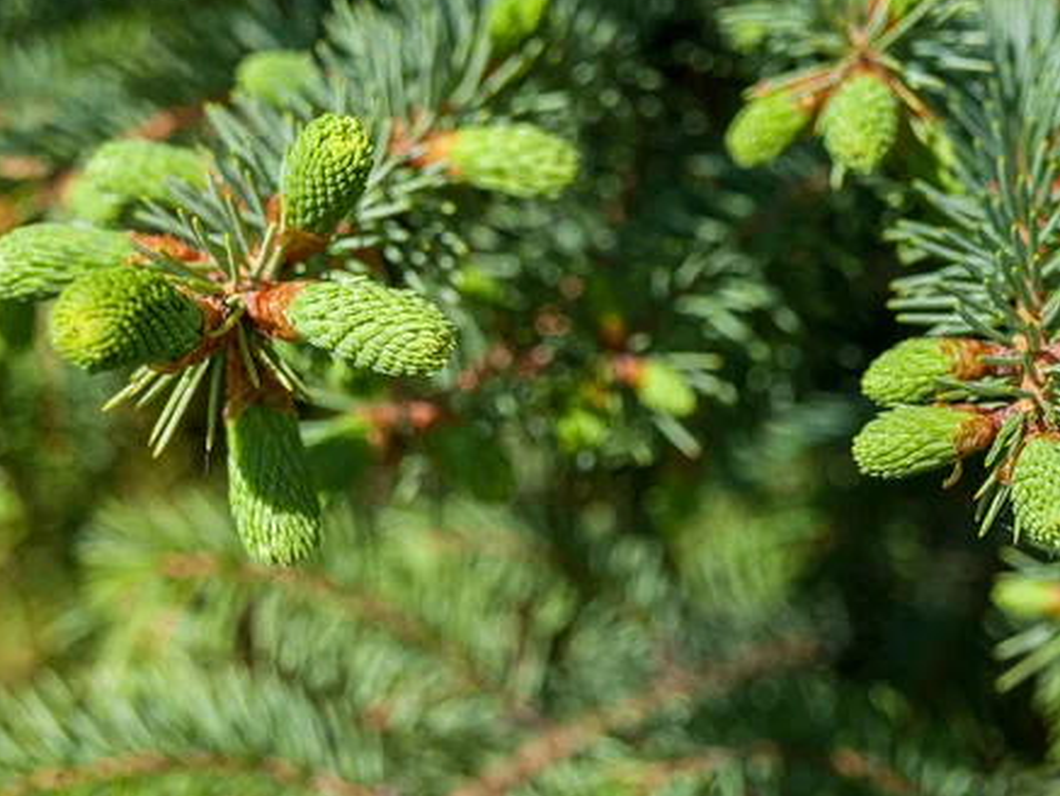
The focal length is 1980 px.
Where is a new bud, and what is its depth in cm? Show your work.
Pixel: (124, 321)
Opposite edges: (49, 321), (204, 319)
Size in pixels = √((204 - 49)² + (321 - 319)²) = 155 px
Real size ≈ 1.9 cm
Depth = focal length · real size / size in pixels = 1980 · 1.9 / 155 = 24.3 cm
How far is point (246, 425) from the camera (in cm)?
26.4
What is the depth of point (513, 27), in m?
0.316
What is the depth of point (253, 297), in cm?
26.9
